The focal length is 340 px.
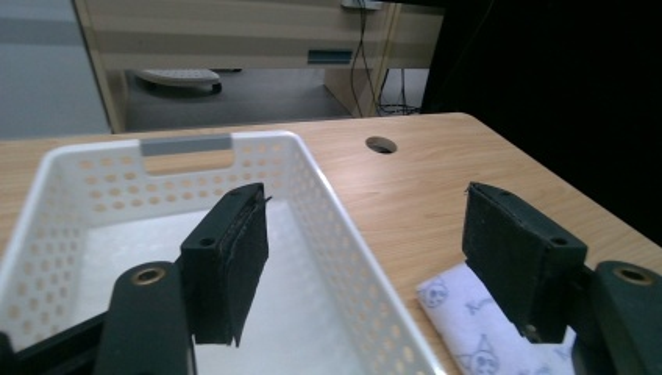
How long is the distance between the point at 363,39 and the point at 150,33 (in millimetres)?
869

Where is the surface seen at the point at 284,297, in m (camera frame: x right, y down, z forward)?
(-0.038, 0.094, 0.286)

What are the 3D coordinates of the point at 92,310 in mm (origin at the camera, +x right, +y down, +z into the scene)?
(-179, 93, 253)

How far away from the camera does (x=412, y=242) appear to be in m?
0.361

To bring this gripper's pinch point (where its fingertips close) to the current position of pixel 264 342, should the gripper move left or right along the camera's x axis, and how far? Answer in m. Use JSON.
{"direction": "left", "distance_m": 0.060}

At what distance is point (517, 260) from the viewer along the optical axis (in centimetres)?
7.6

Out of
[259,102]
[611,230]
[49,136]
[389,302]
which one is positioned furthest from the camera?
[259,102]

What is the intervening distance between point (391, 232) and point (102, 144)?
287mm

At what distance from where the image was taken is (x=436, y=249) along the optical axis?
1.178 feet

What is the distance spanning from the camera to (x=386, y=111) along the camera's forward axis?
75.22 inches

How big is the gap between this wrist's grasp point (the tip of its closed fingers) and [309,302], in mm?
198

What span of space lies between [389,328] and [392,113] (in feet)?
5.899

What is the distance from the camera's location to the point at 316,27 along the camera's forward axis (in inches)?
55.22

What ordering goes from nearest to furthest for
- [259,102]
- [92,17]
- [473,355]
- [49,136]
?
[473,355] < [92,17] < [49,136] < [259,102]

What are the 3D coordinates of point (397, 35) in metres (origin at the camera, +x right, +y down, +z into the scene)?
(0.321, -0.718, 1.596)

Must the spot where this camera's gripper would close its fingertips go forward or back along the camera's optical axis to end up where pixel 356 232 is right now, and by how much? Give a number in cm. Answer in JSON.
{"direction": "forward", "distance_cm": 13.4}

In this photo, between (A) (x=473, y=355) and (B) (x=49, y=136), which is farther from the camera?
(B) (x=49, y=136)

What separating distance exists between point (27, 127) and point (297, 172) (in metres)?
1.326

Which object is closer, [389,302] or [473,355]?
[389,302]

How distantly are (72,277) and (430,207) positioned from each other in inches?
14.15

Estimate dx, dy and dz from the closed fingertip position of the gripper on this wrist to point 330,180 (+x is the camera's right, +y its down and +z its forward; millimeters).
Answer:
(-10, -15, 314)

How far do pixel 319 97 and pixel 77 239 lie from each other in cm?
181.1

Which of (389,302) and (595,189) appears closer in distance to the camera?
(389,302)

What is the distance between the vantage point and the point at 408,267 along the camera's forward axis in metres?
0.333

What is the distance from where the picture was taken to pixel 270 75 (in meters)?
2.140

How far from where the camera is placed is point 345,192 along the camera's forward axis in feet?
1.347

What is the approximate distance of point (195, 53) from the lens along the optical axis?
1.294m
